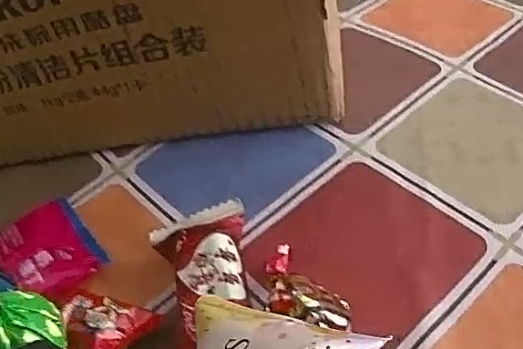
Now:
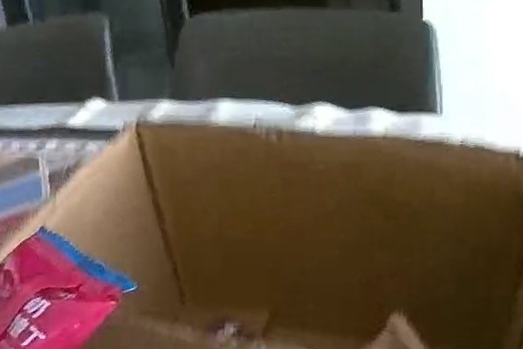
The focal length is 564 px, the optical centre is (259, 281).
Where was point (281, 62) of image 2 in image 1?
out of view
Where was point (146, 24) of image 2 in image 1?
out of view
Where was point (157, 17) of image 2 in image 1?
out of view
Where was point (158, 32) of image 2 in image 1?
out of view
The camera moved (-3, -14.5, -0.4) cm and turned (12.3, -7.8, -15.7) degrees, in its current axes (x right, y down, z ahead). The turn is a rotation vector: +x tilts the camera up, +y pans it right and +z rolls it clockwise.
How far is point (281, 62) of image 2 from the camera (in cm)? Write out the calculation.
Same point in image 1: out of view, so can't triangulate
Estimated depth: about 70.1 cm
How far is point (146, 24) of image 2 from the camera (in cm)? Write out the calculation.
Same point in image 1: out of view, so can't triangulate
Estimated depth: about 164.4 cm
